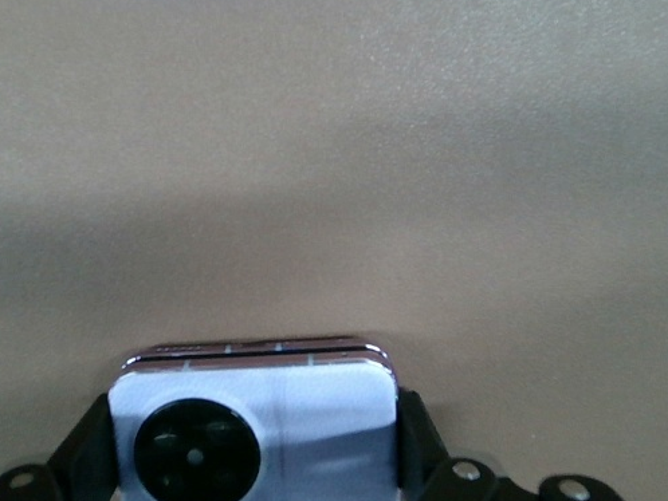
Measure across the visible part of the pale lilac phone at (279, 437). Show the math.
Physical span ~ 7.2 cm
Opposite edges: (116, 439), (395, 436)
Span in pixels = sqrt((395 - 116)**2 + (439 - 436)**2) = 279 px
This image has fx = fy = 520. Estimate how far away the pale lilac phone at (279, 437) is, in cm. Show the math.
Distance from the camera = focal length * physical span / span in pixels = 520 * 7.2 / 279 = 13.4 cm
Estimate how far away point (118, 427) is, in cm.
13.4
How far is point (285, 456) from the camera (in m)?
0.134
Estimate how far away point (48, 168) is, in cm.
13.8
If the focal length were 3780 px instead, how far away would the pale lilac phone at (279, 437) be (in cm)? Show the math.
Distance from the camera = focal length * physical span / span in pixels = 3780 * 7.2 / 279 = 97.5 cm
